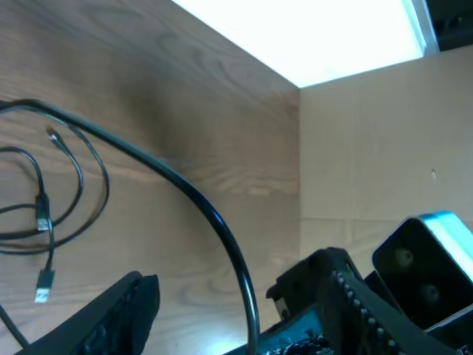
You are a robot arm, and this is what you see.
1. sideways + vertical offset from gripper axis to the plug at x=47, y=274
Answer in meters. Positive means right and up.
(-0.25, -0.22)
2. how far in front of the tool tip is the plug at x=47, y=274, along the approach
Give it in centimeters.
24
